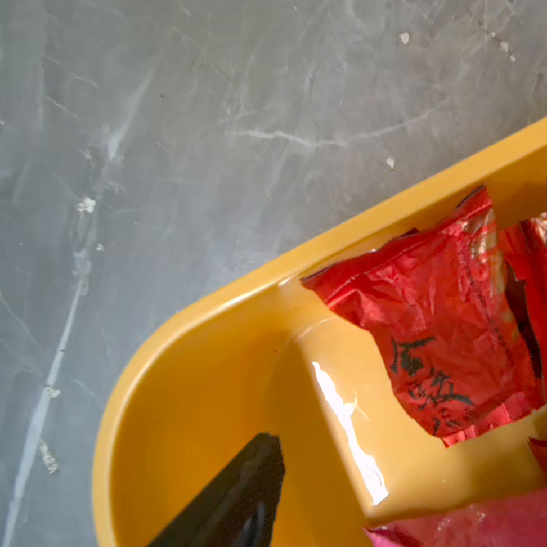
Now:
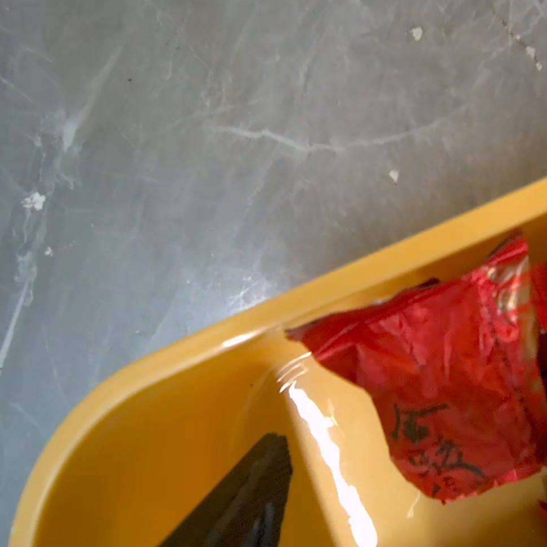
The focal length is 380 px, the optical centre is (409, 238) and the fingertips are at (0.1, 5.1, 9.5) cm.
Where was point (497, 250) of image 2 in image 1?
[465, 201]
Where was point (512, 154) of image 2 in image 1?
[492, 136]
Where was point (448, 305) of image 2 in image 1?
[431, 254]
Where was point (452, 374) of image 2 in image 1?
[437, 310]
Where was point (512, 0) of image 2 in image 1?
[487, 3]
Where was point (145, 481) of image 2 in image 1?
[191, 426]
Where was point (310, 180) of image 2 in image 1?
[319, 172]
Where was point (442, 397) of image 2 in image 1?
[430, 330]
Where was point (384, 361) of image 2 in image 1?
[381, 302]
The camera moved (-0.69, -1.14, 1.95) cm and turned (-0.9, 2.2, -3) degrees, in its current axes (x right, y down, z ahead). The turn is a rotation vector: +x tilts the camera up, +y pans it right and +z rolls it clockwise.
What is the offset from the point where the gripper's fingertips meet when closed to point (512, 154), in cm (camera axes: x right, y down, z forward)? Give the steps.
Match in image 1: (492, 136)
Lens distortion: small
Corrected for the turn = (492, 136) rotated by (0.9, -2.2, 3) degrees = (482, 135)
Shift in x = 482 - 512 = -30 px
Pixels from centre = 482 - 409 = 73 px
Depth = (focal length × move right - pixels from centre × move ahead) / shift = (380 × (-0.69) - 73 × 1.95) / (-30) = (-262.2 - 142.35) / (-30) = -404.55 / (-30) = 13.5 cm
Right of the camera ≈ 3.6 cm
Down from the camera ≈ -2.8 cm
Offset = (right, down, depth) - fingertips = (3.6, -2.8, 13.5) - (0.1, 5.1, 9.5) = (3.5, -7.9, 4.0) cm
If I closed now, would that point be between the fingertips? no
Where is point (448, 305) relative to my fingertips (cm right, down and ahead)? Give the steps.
Match in image 1: (431, 254)
Lens distortion: small
Corrected for the turn = (431, 254) rotated by (0.9, -2.2, 3) degrees = (416, 249)
Shift in y = 249 - 305 = -56 px
Pixels from centre = 249 - 238 = 11 px
Depth = (focal length × move down - pixels from centre × move ahead) / shift = (380 × (-1.14) - 11 × 1.95) / (-56) = (-433.2 - 21.45) / (-56) = -454.65 / (-56) = 8.1 cm
Right of the camera = (x - centre x) × depth / focal length = (448 - 409) × 8.1 / 380 = 0.8 cm
Down from the camera = (y - centre y) × depth / focal length = (305 - 238) × 8.1 / 380 = 1.4 cm
Offset = (right, down, depth) - fingertips = (0.8, 1.4, 8.1) - (0.1, 5.1, 9.5) = (0.7, -3.7, -1.4) cm
If I closed now, would that point be between the fingertips? no
